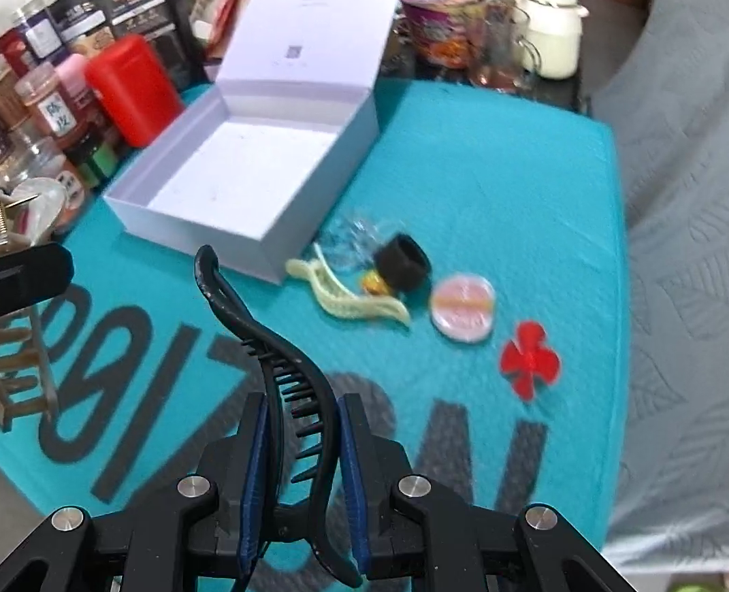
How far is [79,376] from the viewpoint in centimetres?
32.5

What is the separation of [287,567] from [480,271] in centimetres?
26.7

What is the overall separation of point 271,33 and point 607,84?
0.755 m

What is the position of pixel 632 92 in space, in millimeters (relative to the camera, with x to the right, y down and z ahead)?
(551, -394, 637)

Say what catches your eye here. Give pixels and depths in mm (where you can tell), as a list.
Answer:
- pink round case (461, 303): 313 mm
- red propeller (528, 358): 270 mm
- clear clip (357, 235)
- black ring (402, 260)

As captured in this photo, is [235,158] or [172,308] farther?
[235,158]

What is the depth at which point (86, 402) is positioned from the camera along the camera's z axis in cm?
30.8

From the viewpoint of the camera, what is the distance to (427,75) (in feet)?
1.765

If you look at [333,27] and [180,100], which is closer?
[333,27]

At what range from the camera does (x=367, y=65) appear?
407mm

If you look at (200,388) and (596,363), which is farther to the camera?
(200,388)

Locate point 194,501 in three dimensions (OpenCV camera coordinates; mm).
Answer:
(-31, 39, 67)

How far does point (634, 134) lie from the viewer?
0.601 m

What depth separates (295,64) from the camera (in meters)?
0.434

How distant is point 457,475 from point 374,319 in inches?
5.30

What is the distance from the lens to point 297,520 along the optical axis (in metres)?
0.093

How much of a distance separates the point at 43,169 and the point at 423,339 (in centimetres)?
47.1

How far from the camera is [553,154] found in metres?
0.395
